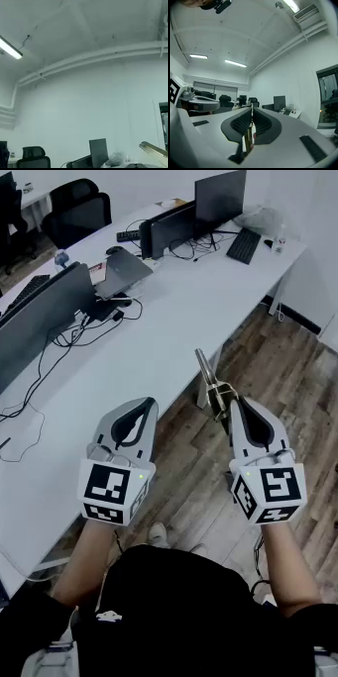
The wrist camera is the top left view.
<question>Distance from camera to the surface at <122, 86>: does it exceed 3.3 m? Answer yes or no.</question>
<answer>no</answer>
<question>Distance from camera to the surface at <89, 63>: does it exceed 5 m? Answer yes or no.</question>
<answer>no</answer>
<question>Distance from camera to the surface at <129, 39>: does it exceed 1 m? Answer yes or no.</question>
<answer>yes</answer>
<question>Distance from camera to the surface at <136, 83>: does it exceed 1 m? Answer yes or no.</question>
<answer>yes</answer>
<question>Distance from camera to the surface at <140, 63>: does it exceed 4 m? Answer yes or no.</question>
<answer>no</answer>
